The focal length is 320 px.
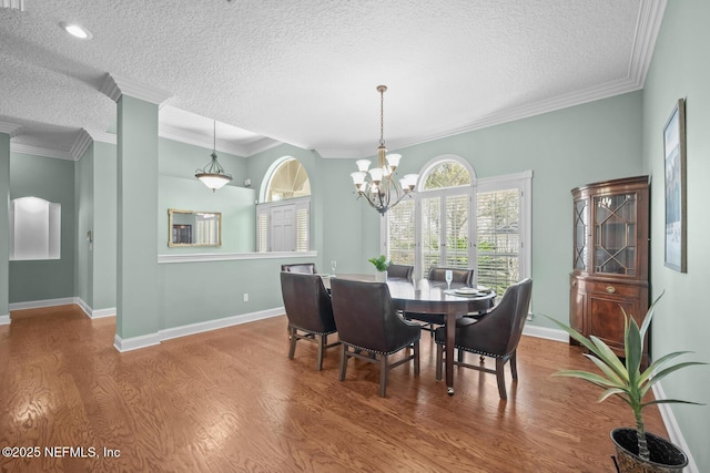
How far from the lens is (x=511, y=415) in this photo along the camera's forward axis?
7.26ft

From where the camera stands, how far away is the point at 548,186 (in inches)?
156

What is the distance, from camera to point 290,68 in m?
3.17

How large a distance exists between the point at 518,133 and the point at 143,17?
13.8ft

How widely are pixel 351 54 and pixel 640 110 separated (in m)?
3.15

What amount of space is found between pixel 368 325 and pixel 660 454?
1.68 meters

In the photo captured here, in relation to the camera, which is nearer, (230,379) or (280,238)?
(230,379)

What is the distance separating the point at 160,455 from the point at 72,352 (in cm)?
257

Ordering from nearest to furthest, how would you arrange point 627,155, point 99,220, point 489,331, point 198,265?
point 489,331 → point 627,155 → point 198,265 → point 99,220

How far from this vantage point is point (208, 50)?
2.89 meters

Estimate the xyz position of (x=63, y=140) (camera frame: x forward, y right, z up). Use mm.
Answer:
(5465, -5019, 1663)

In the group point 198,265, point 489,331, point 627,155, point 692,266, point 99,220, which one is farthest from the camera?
point 99,220

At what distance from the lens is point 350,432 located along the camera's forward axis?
6.63ft

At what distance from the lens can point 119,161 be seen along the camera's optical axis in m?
3.51

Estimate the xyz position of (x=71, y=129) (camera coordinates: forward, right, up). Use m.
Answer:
(5.00, -4.47, 1.70)

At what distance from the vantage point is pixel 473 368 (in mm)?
2465

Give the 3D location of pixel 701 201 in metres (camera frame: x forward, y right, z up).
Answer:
(1.55, 1.69, 0.17)

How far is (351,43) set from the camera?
108 inches

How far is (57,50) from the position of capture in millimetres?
2904

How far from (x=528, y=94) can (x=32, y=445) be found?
17.4ft

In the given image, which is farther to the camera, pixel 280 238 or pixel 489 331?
pixel 280 238

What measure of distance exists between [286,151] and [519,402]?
5.79 metres

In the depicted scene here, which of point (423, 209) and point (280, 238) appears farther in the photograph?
point (280, 238)
